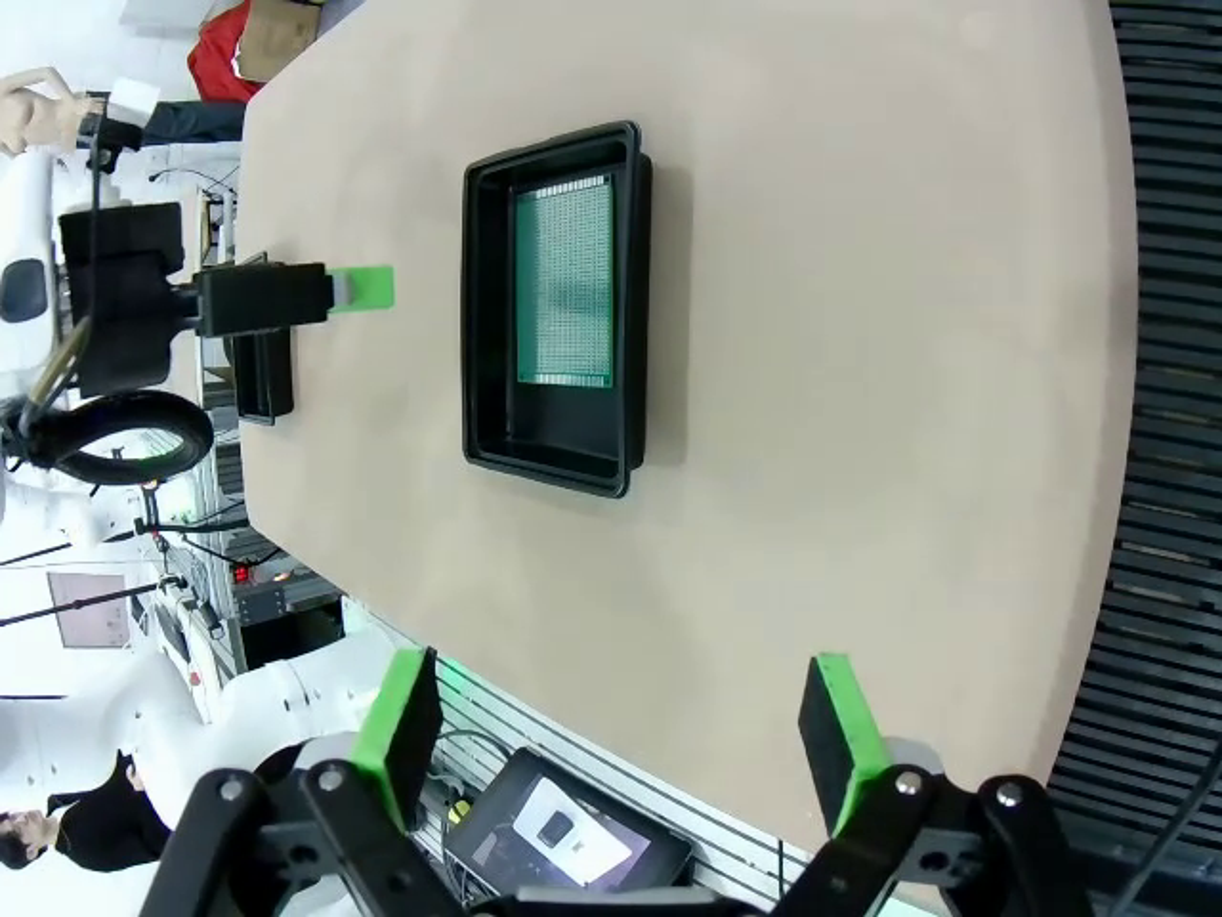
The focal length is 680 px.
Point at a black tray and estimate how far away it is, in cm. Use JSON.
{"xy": [554, 409], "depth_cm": 41.2}
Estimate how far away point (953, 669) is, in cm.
26.6
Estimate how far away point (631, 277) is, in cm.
32.4
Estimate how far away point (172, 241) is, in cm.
26.4
